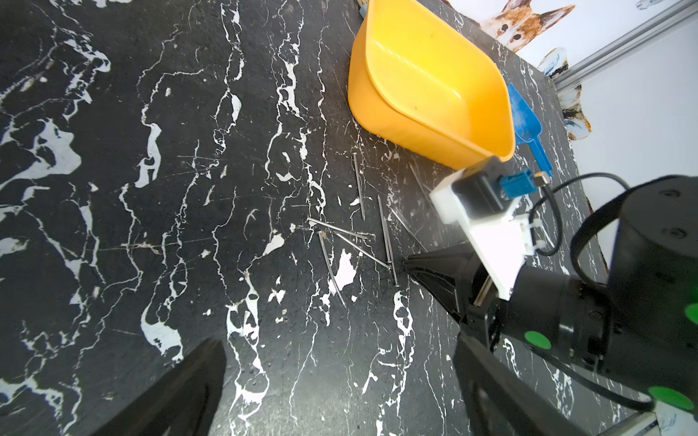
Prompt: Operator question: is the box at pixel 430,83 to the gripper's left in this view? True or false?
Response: false

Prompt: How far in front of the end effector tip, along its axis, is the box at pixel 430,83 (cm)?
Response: 35.6

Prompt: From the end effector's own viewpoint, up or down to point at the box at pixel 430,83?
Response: up

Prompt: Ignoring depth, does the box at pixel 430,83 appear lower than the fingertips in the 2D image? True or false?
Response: false

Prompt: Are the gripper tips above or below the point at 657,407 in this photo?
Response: above

